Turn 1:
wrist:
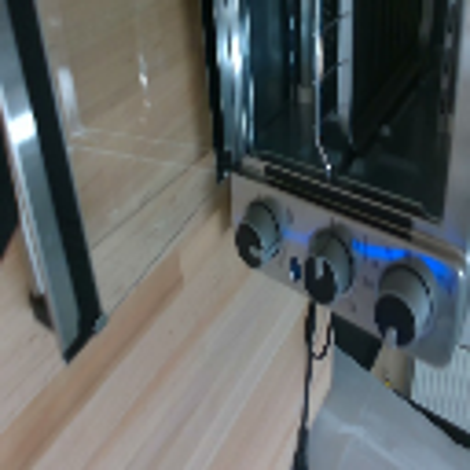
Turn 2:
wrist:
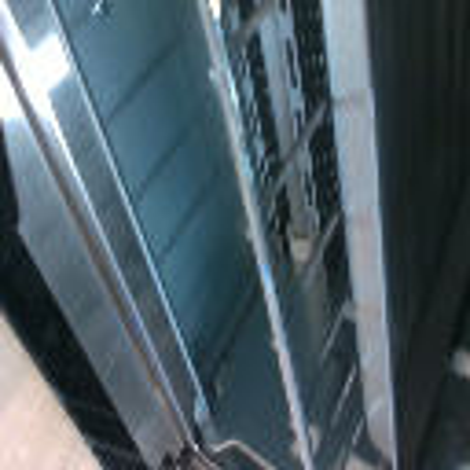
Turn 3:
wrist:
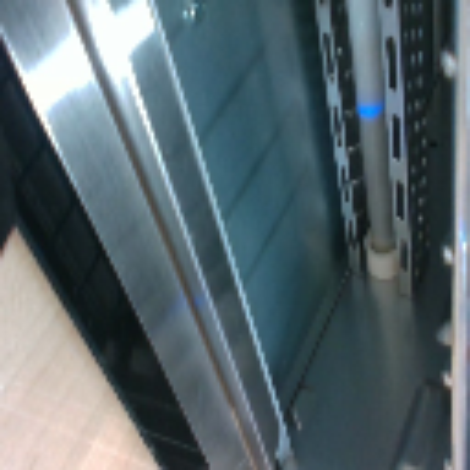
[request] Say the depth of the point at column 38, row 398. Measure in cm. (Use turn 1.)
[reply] 29.8 centimeters, roughly.
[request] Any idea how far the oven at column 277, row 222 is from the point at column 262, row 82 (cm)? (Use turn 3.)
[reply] Roughly 4.2 centimeters.
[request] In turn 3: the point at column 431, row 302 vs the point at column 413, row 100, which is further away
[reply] My answer is the point at column 431, row 302.
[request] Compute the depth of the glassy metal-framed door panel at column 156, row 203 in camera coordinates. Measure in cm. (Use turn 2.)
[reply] Estimated at 17.6 centimeters.
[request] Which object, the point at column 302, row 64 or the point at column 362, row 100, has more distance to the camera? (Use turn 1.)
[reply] The point at column 302, row 64, it's more distant.
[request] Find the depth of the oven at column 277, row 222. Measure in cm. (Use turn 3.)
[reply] Roughly 18.0 centimeters.
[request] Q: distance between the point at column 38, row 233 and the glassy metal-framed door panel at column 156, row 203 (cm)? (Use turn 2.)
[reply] Estimated: 4.8 centimeters.
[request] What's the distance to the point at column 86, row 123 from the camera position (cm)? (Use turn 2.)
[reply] That's 14.1 centimeters.
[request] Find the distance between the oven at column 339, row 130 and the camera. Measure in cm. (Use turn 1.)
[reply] About 37.1 centimeters.
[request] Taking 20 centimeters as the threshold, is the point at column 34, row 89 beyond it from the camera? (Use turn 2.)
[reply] No
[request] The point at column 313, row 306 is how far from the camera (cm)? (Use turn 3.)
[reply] Somewhere near 21.3 centimeters.
